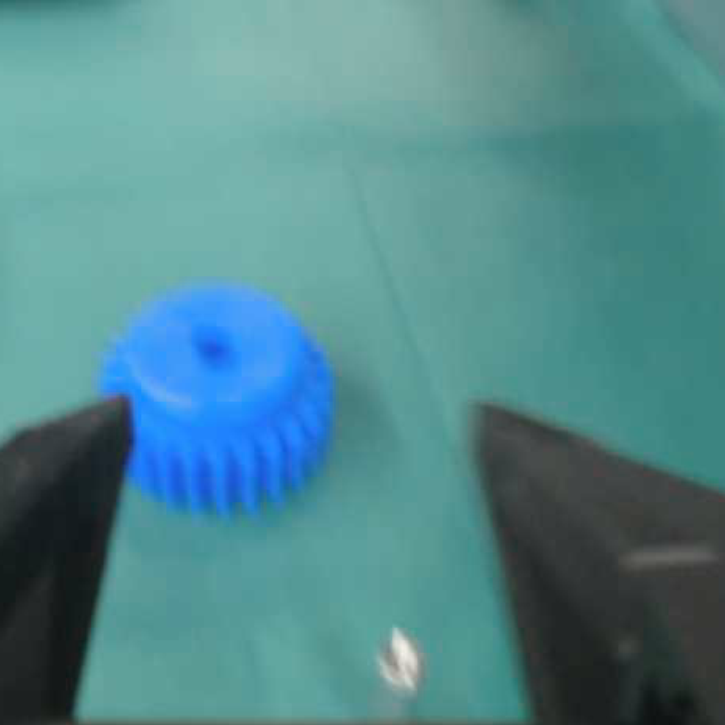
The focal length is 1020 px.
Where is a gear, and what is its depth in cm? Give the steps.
Position in the image: (220, 397)
Opposite edges: (188, 289), (257, 508)
Size in the image = sqrt((257 - 188)^2 + (508 - 289)^2) = 230 px
Physical size: about 8.0 cm
Distance from the camera = focal length * physical size / size in the image = 1020 * 8.0 / 230 = 35.5 cm
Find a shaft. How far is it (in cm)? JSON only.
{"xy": [399, 661], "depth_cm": 27.6}
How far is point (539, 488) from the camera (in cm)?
12.4
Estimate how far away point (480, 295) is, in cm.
42.3
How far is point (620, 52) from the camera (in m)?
0.561
